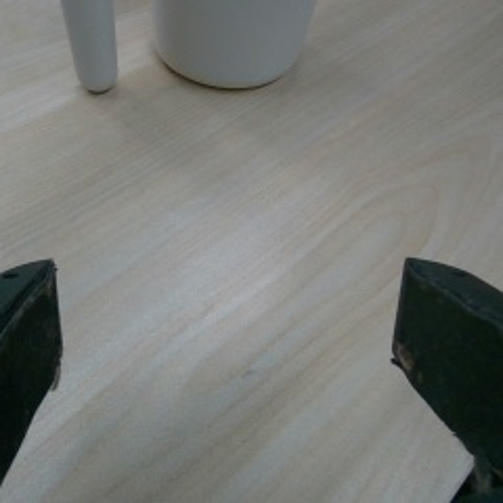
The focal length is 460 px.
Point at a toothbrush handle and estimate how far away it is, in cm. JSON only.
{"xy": [99, 57], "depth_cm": 18.2}
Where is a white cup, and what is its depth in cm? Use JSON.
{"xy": [227, 40], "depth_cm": 18.5}
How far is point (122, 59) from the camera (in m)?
0.21
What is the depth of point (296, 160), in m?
0.18
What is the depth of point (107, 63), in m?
0.19
